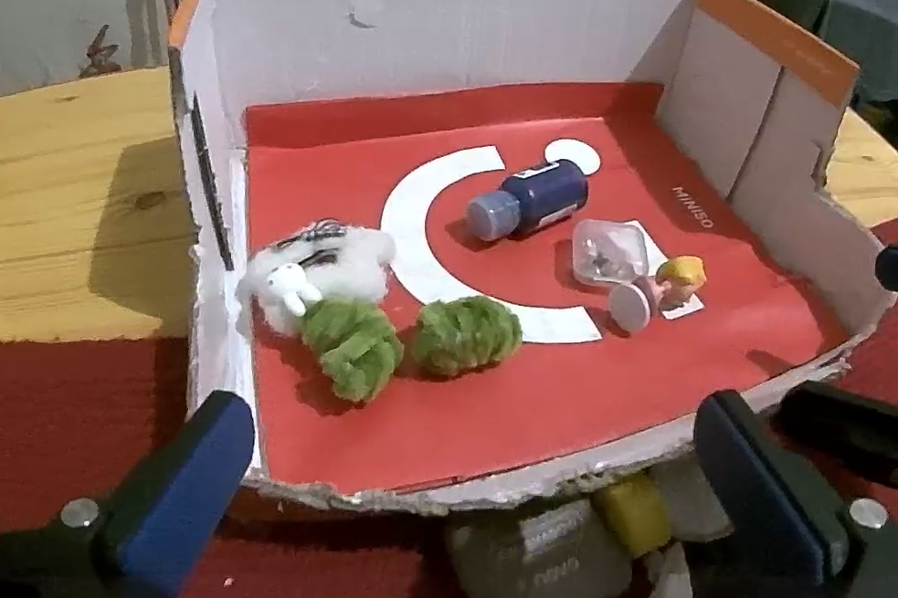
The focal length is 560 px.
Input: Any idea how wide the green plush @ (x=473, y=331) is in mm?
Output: 23
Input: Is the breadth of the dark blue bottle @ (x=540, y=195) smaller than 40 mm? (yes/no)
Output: yes
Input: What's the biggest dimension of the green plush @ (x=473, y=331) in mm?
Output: 37
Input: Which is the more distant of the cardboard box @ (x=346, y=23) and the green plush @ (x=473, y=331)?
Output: cardboard box
